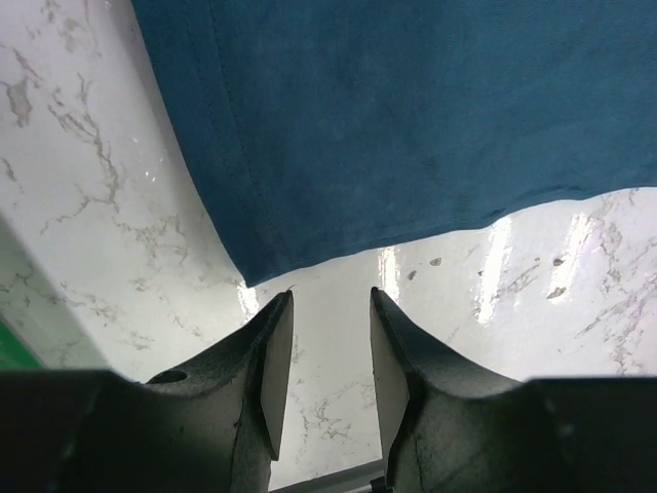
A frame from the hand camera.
How far is the fingertip position from the cloth at pixel (345, 127), in cm?
About 6.1 centimetres.

